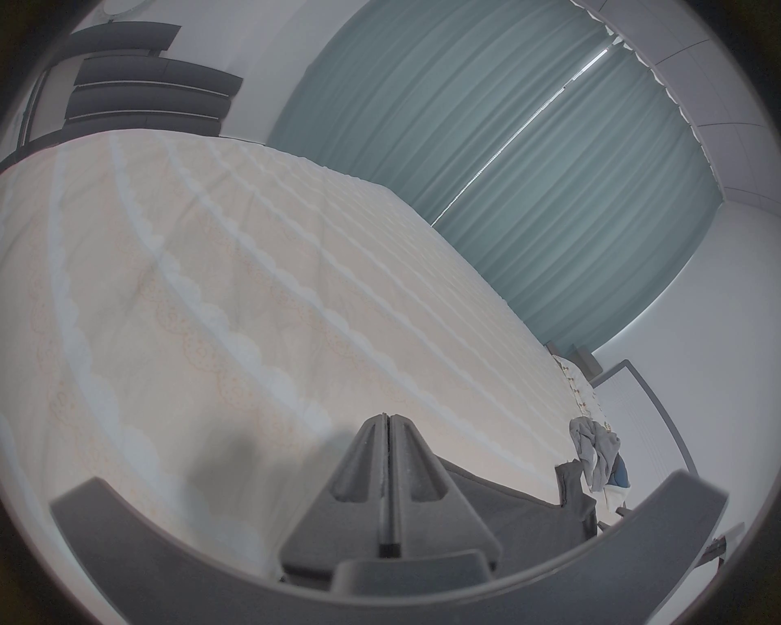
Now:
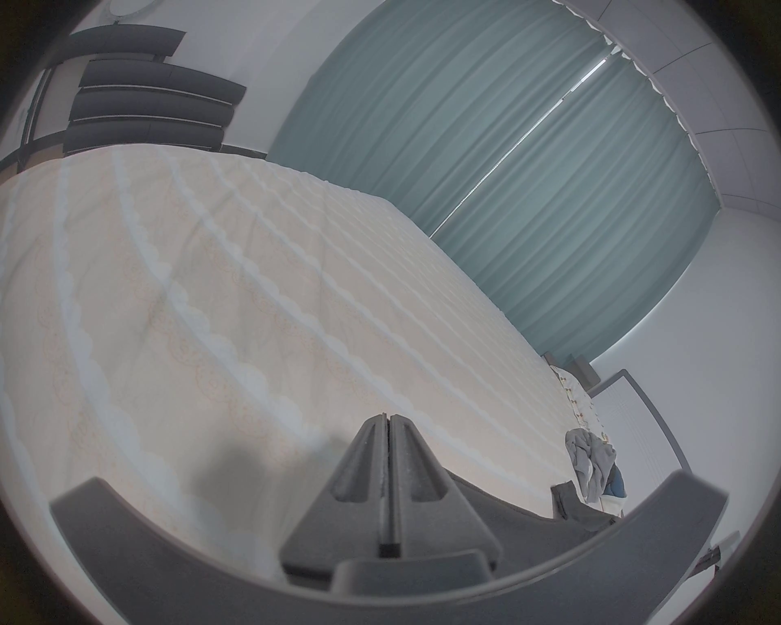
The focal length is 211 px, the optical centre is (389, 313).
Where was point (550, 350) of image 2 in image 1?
[552, 340]
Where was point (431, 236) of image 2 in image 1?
[432, 224]
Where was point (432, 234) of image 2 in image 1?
[433, 222]
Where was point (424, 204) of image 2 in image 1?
[424, 192]
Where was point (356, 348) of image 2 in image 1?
[357, 324]
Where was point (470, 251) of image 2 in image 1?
[471, 239]
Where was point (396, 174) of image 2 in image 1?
[396, 162]
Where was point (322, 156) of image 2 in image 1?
[320, 145]
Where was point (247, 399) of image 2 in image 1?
[238, 370]
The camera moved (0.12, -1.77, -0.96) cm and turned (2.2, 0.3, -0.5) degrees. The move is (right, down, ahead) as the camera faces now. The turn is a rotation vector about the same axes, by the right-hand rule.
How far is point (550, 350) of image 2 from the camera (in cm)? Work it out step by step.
Match in image 1: (552, 340)
Lens distortion: too large to triangulate
Estimated depth ≈ 148.8 cm
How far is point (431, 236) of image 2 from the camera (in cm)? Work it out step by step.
Match in image 1: (432, 224)
Lens distortion: small
With the camera's turn undone = (432, 224) rotated by (-2.2, -0.3, 0.5) degrees = (431, 234)
Parallax in y = 234 - 236 = -2 px, too small to triangulate
Estimated depth ≈ 140.4 cm
